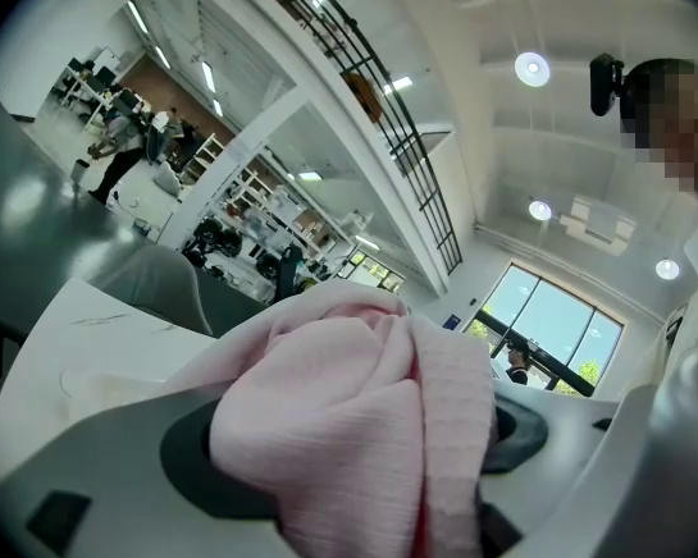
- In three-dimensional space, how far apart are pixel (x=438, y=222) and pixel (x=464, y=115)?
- 2.38 metres
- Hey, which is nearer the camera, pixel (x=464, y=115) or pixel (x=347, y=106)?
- pixel (x=347, y=106)
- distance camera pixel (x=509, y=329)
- 3.86 metres
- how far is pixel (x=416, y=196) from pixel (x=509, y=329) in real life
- 3.97 metres
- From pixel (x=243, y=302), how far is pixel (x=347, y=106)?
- 2.74 metres
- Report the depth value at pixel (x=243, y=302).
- 2.34 metres
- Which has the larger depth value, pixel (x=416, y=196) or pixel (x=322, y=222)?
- pixel (x=416, y=196)
